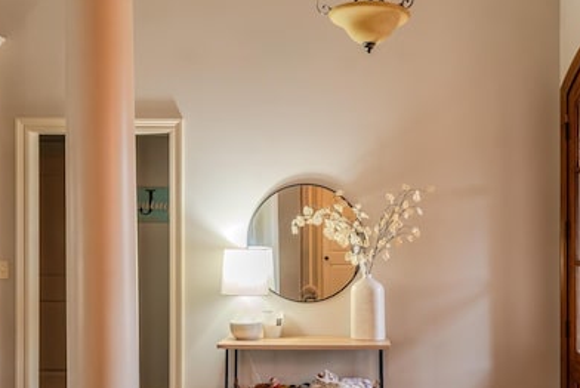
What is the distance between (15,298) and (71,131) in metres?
2.44

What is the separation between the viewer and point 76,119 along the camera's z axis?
216cm

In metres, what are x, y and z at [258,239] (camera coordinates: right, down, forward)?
(-0.20, 0.29, 4.03)

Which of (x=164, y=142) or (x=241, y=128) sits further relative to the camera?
(x=164, y=142)

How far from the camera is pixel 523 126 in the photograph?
3.88 m

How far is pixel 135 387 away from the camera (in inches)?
86.1

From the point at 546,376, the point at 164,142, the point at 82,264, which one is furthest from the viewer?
the point at 164,142

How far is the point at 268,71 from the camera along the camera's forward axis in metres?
4.10

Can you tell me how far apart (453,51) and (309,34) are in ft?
2.98

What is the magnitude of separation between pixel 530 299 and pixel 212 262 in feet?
6.63

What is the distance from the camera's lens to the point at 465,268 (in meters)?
3.87

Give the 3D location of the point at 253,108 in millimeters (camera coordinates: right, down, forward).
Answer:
(-221, -532, 4093)

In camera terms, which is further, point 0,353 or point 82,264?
point 0,353

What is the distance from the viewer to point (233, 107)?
4.11m

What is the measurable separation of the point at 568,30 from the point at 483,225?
128 cm

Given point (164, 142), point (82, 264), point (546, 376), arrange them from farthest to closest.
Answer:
point (164, 142), point (546, 376), point (82, 264)

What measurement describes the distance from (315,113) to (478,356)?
6.04ft

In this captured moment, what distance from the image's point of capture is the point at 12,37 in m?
4.33

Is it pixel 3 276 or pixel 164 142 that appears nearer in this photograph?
pixel 3 276

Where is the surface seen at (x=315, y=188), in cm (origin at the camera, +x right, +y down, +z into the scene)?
(17, -3, 400)

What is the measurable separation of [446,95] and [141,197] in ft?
8.82

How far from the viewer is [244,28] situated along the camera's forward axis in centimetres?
414

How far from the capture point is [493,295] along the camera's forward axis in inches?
151
